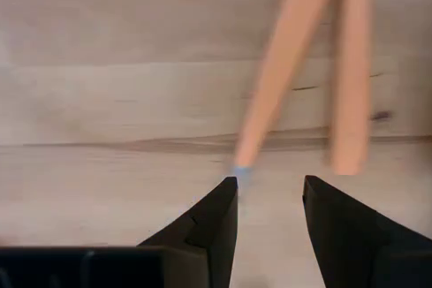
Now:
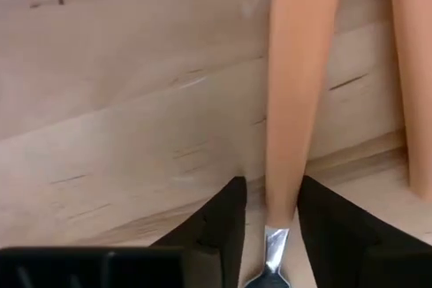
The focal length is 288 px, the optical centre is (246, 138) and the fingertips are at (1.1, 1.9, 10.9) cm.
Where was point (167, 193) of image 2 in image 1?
[178, 127]
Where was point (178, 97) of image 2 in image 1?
[204, 69]
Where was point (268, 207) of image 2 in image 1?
[237, 150]
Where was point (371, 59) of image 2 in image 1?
[324, 78]
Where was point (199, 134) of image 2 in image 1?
[208, 95]
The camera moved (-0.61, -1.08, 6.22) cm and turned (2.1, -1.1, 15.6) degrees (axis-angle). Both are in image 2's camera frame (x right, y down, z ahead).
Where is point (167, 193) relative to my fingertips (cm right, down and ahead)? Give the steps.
In image 1: (178, 127)
Lens distortion: small
Corrected for the turn = (178, 127) rotated by (-2.1, 1.1, -15.6) degrees = (185, 155)
Disparity in y = 155 - 193 = -38 px
Pixels from centre = 155 - 138 = 17 px
Depth = (focal length * move down - pixels from centre * move ahead) / disparity = (288 * (-1.08) - 17 * 6.22) / (-38) = (-311.04 - 105.74) / (-38) = -416.78 / (-38) = 11.0 cm
Right of the camera = (x - centre x) * depth / focal length = (167 - 246) * 11.0 / 288 = -3.0 cm
Down from the camera = (y - centre y) * depth / focal length = (193 - 138) * 11.0 / 288 = 2.1 cm
From the fingertips = (right, down, depth) - fingertips = (-3.0, 2.1, 11.0) - (1.1, 1.9, 10.9) = (-4.1, 0.2, 0.1) cm
Between the fingers? maybe
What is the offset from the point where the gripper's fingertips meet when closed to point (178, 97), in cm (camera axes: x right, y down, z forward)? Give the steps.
In image 1: (204, 69)
Lens distortion: small
Corrected for the turn = (204, 69) rotated by (-2.1, 1.1, -15.6) degrees = (194, 93)
Disparity in x = 194 - 178 = 16 px
Pixels from centre = 194 - 246 = -52 px
Depth = (focal length * move right - pixels from centre * move ahead) / disparity = (288 * (-0.61) - (-52) * 6.22) / 16 = (-175.68 - (-323.44)) / 16 = 147.76 / 16 = 9.2 cm
Right of the camera = (x - centre x) * depth / focal length = (178 - 246) * 9.2 / 288 = -2.2 cm
Down from the camera = (y - centre y) * depth / focal length = (97 - 138) * 9.2 / 288 = -1.3 cm
From the fingertips = (right, down, depth) - fingertips = (-2.2, -1.3, 9.2) - (1.1, 1.9, 10.9) = (-3.3, -3.2, -1.7) cm
Between the fingers? no
